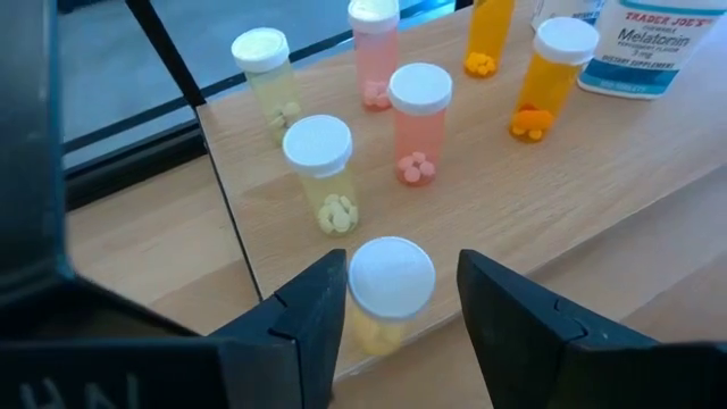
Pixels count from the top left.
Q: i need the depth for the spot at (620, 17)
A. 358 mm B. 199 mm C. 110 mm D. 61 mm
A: B
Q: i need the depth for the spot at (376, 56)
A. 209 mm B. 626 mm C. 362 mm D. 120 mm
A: A
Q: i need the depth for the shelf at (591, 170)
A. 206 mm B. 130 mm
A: A
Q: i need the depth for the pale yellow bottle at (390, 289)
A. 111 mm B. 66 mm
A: A
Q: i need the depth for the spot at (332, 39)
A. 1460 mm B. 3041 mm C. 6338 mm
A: A
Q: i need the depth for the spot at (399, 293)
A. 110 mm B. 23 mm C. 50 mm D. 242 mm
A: A
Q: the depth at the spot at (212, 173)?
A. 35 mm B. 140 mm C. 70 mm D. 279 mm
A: D
